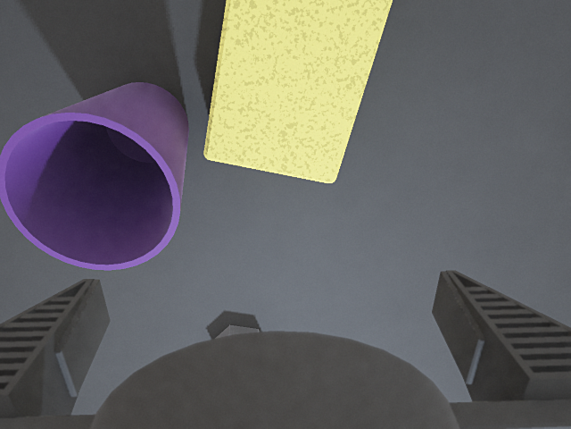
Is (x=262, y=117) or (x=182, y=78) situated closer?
(x=262, y=117)

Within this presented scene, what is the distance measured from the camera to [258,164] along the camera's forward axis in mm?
228

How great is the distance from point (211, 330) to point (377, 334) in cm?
13.2

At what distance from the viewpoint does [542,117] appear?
10.38 inches

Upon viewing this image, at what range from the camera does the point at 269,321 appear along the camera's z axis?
33.7 centimetres

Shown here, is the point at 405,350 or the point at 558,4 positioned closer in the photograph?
the point at 558,4

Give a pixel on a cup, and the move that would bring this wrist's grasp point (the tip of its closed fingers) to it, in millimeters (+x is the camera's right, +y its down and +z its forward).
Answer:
(99, 177), offset (-96, -43, 108)

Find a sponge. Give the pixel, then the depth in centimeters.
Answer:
(292, 83), 20.8 centimeters

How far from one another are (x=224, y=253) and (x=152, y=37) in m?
0.14

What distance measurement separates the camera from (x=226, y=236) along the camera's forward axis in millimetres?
297

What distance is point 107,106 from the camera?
17.6cm

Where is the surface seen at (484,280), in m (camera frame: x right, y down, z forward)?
(0.147, 0.049, 0.325)

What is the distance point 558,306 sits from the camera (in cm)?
34.0

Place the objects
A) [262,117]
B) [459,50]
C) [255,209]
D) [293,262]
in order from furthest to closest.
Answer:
[293,262], [255,209], [459,50], [262,117]

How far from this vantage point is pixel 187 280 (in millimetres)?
315

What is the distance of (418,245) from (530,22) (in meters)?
0.15

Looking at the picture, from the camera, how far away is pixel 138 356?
13.81 inches

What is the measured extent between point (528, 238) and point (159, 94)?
26.2cm

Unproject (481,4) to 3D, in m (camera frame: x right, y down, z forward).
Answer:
(0.104, -0.111, 0.231)
